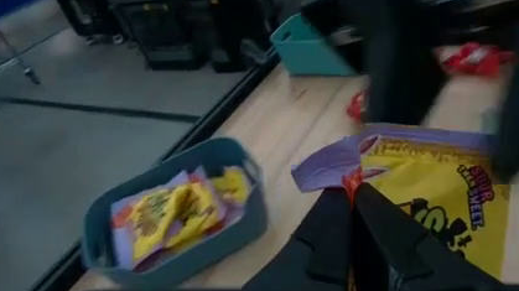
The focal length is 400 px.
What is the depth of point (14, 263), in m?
1.686
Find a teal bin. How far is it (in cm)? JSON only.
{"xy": [219, 154], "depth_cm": 39.8}
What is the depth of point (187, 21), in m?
2.646
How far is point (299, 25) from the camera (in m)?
0.609
